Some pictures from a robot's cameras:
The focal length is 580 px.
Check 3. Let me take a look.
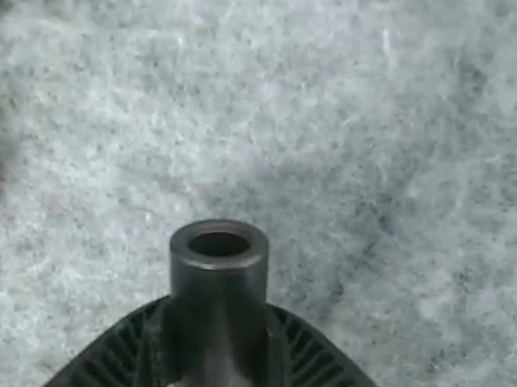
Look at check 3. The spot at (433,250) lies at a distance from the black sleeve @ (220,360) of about 2.3 inches.
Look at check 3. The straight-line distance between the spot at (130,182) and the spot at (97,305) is 1.2 inches.
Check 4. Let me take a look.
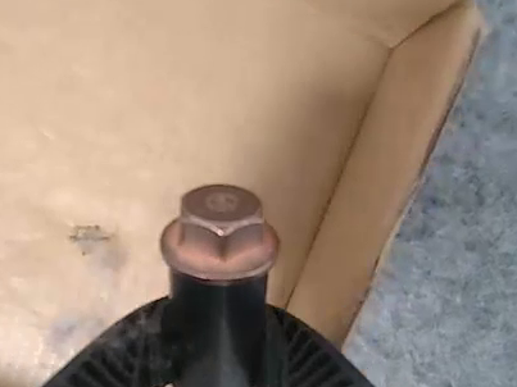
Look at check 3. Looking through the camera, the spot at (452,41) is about 5.4 inches away.
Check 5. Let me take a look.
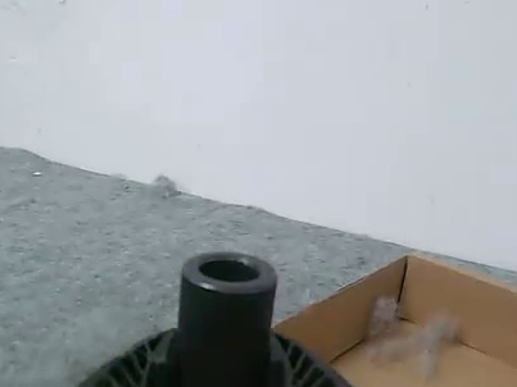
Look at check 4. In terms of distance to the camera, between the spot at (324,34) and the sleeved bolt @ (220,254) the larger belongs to the spot at (324,34).
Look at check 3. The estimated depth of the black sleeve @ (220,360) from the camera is 4.5 inches.
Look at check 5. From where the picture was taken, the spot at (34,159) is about 28.1 inches away.
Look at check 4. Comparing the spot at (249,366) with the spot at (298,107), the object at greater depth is the spot at (298,107).
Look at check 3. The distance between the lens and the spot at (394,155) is 5.4 inches.
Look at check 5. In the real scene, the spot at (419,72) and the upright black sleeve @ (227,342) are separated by 15.9 inches, point to point.
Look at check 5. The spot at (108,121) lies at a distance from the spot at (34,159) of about 4.9 inches.
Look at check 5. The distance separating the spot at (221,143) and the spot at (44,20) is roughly 10.3 inches.
